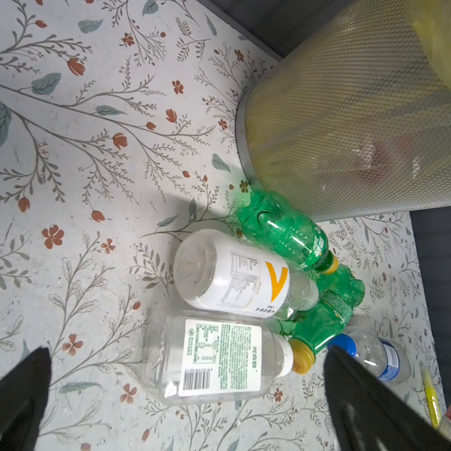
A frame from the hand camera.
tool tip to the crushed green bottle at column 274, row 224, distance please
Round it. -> 0.23m.
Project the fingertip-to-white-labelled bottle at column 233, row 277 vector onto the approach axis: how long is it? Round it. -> The white-labelled bottle at column 233, row 277: 0.12m.
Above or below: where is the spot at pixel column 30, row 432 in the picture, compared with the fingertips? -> The spot at pixel column 30, row 432 appears below the fingertips in the picture.
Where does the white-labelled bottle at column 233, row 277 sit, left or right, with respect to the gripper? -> right
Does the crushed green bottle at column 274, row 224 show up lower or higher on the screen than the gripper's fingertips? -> The crushed green bottle at column 274, row 224 is higher in the photo.
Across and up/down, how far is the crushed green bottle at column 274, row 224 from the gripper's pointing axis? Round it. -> It's 0.10m right and 0.07m down in the gripper's frame.
